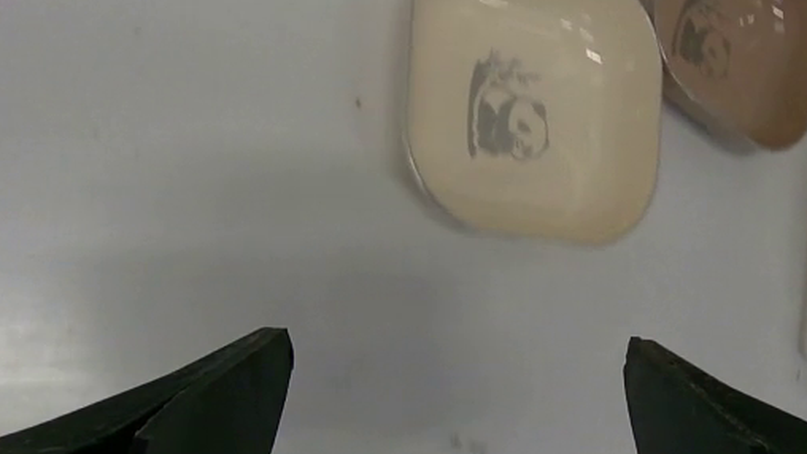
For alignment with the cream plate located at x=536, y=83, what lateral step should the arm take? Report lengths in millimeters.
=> right by 35
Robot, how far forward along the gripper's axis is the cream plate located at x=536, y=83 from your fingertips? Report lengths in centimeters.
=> 21.1
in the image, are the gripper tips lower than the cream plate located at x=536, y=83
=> yes
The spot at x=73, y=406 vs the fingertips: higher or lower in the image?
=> lower
